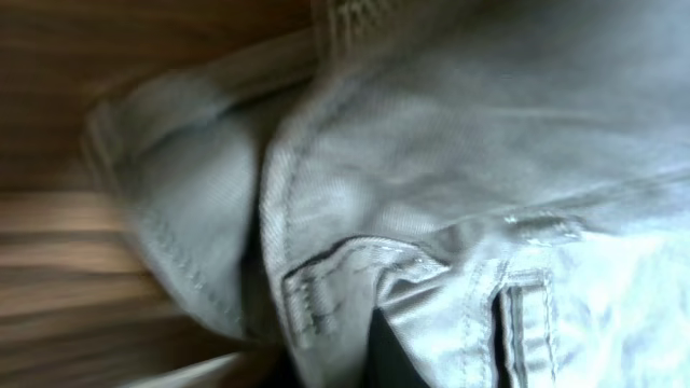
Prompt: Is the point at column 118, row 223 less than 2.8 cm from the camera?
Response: No

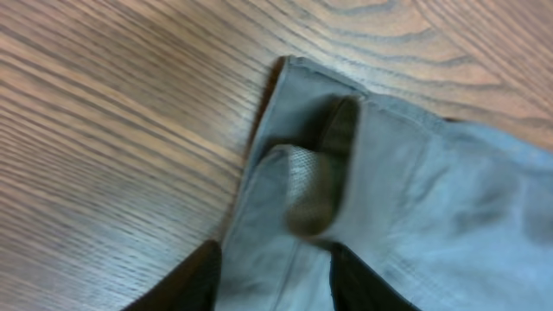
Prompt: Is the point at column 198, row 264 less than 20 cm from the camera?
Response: Yes

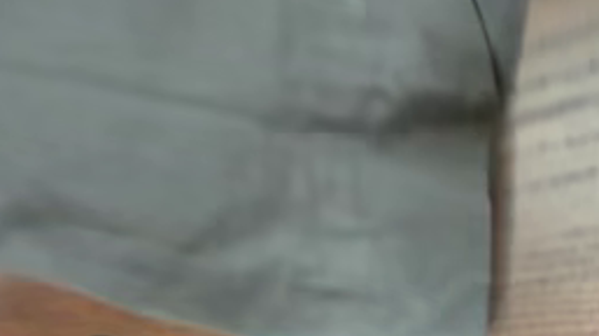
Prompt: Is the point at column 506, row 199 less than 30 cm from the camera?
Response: Yes

